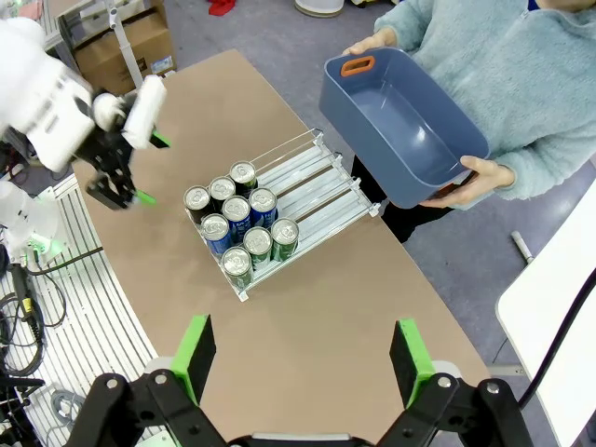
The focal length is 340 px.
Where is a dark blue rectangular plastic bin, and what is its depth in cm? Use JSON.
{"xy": [408, 132], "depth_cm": 60.5}
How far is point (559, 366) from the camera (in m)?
0.704
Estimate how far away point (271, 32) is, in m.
2.163
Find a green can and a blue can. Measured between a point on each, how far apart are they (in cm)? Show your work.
Green can: at (284, 230), depth ≈ 60.4 cm
Blue can: at (264, 200), depth ≈ 61.9 cm
Offset in the image plane ≈ 6.8 cm
Depth offset = 61.9 − 60.4 = 1.5 cm
Total distance = √(offset in the image plane² + depth offset²) = √(6.8² + 1.5²) = 7.0 cm
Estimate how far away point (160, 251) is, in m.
0.712
